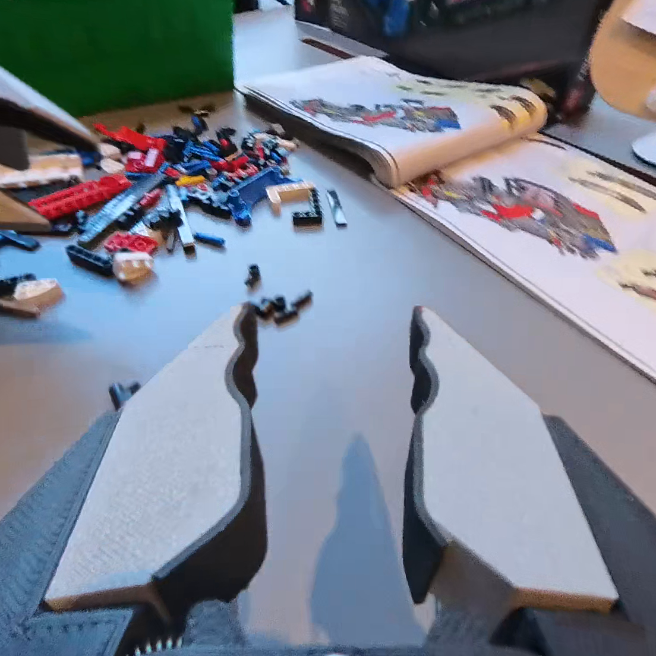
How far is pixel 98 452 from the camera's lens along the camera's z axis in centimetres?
8.3

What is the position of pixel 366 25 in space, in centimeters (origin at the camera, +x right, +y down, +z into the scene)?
(5.3, -39.3, 65.8)

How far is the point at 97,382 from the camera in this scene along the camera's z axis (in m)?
0.26

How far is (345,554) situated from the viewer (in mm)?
193

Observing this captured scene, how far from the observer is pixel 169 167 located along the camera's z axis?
41.2 cm

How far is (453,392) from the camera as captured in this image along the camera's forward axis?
9.8 centimetres

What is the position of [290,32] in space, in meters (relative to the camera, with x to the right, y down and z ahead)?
(-0.051, -0.412, 0.707)

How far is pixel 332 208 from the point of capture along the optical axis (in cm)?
37.7

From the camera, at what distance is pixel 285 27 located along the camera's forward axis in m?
0.73

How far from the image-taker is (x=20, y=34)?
42.4 centimetres

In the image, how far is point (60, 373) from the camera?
26.0 cm

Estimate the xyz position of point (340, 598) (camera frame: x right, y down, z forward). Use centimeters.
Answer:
(0.5, 10.7, 18.0)
